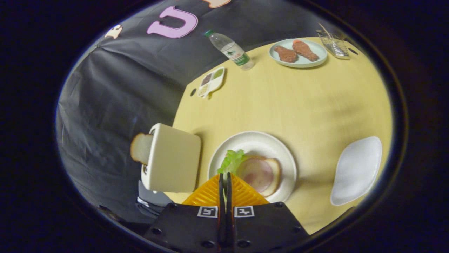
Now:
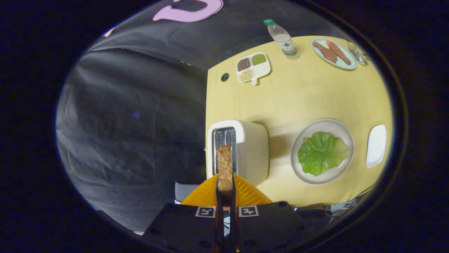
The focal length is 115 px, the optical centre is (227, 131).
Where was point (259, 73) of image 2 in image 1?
[211, 87]
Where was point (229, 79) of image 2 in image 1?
[194, 94]
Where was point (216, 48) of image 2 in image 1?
[195, 65]
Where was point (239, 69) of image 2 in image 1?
[202, 84]
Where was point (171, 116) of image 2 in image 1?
[148, 122]
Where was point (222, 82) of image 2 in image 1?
[190, 96]
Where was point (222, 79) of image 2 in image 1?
[191, 94]
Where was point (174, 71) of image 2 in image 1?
[159, 83]
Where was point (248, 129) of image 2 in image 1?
[165, 133]
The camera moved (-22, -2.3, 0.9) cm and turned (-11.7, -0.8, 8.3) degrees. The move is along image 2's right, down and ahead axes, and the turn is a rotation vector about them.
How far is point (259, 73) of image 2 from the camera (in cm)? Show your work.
In image 1: (211, 87)
Lens distortion: too large to triangulate
Depth ≈ 39.6 cm
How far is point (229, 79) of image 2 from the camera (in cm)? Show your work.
In image 1: (194, 94)
Lens distortion: too large to triangulate
Depth ≈ 52.5 cm
